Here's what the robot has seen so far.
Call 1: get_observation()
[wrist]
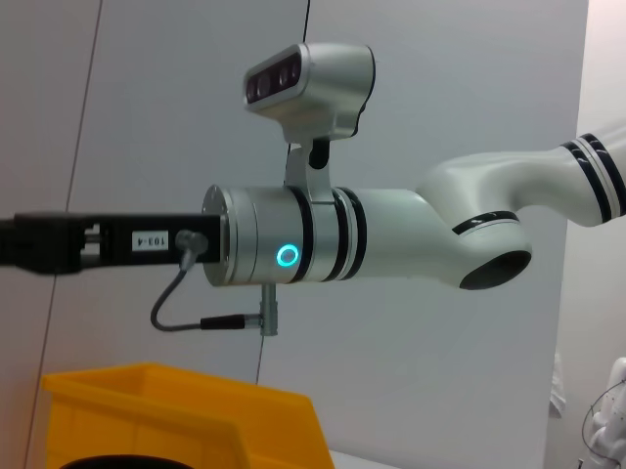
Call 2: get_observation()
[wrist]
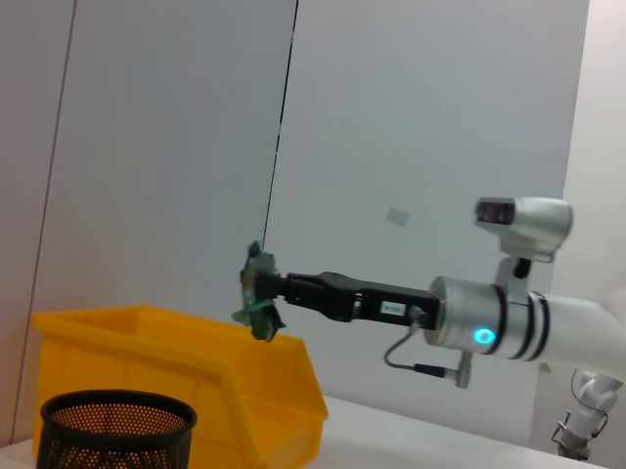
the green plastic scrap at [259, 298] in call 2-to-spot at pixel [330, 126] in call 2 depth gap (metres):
0.355
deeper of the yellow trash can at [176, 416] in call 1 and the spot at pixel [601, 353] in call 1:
spot at pixel [601, 353] in call 1
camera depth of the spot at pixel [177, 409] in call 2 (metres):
0.362
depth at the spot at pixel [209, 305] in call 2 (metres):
0.783
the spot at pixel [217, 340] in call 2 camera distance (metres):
0.563
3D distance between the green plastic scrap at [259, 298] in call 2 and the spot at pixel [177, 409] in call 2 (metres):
0.160
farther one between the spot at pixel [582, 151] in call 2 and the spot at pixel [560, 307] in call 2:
spot at pixel [582, 151] in call 2
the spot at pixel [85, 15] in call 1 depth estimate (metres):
0.548
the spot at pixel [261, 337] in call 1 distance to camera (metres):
0.892
